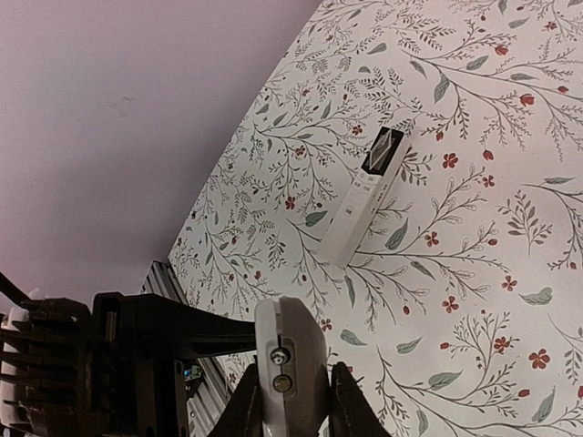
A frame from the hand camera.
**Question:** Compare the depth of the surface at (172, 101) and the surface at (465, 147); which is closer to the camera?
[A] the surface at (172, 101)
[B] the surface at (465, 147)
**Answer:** B

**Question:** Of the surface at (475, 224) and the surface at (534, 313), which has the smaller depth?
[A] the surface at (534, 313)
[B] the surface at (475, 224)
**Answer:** A

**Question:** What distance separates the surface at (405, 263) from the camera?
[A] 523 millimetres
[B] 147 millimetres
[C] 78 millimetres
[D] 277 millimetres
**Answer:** D

